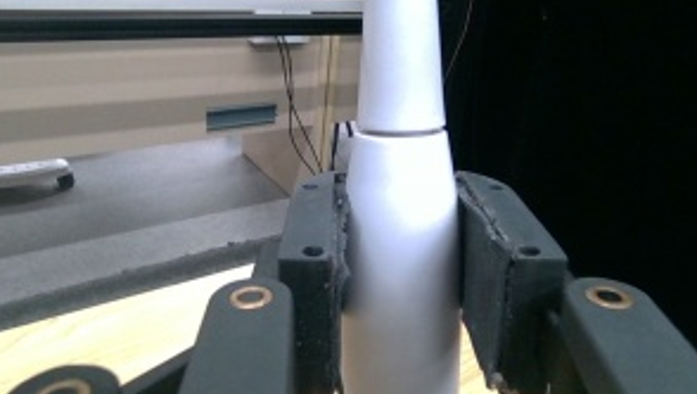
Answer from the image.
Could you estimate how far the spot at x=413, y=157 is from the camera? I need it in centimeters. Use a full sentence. The spot at x=413, y=157 appears at a camera distance of 9.1 cm.
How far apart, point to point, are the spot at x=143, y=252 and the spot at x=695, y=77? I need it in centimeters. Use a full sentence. The vector from the spot at x=143, y=252 to the spot at x=695, y=77 has a length of 133.0 cm.
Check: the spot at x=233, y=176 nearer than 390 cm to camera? Yes.
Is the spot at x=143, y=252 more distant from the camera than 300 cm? No.
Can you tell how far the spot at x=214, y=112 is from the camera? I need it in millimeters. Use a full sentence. The estimated depth of the spot at x=214, y=112 from the camera is 1379 mm.
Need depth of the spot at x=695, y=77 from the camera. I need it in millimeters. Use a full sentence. In camera coordinates, the spot at x=695, y=77 has a depth of 866 mm.
